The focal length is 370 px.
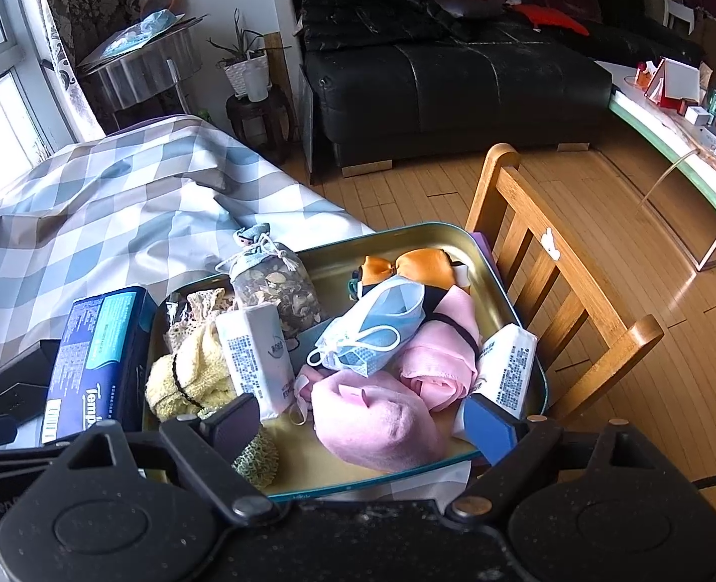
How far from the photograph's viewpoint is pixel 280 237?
424mm

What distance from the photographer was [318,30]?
89.7 cm

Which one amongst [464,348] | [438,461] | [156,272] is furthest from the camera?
[156,272]

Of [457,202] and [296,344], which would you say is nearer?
[296,344]

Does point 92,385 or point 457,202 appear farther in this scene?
point 457,202

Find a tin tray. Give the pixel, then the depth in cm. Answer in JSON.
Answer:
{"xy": [461, 238], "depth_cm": 32.5}

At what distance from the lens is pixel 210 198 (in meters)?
0.449

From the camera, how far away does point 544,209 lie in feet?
0.916

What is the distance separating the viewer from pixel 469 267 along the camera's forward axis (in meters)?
0.324

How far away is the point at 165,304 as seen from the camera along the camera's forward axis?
316 mm

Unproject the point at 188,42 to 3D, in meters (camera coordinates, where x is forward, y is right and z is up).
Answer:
(0.753, -0.446, 0.659)

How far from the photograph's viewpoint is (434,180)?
3.495 ft

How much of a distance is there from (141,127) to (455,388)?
829 mm

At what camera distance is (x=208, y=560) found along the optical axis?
4.0 centimetres

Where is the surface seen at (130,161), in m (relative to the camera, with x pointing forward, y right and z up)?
(0.560, -0.411, 0.239)

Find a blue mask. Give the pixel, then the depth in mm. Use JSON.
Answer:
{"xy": [370, 338], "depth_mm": 231}

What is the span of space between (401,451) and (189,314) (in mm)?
222

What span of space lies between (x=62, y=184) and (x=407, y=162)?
951 mm

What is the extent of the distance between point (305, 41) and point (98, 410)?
107.2 cm

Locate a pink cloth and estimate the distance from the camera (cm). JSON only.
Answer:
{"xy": [380, 429], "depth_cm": 18.1}

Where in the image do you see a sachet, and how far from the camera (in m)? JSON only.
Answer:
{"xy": [275, 283], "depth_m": 0.289}
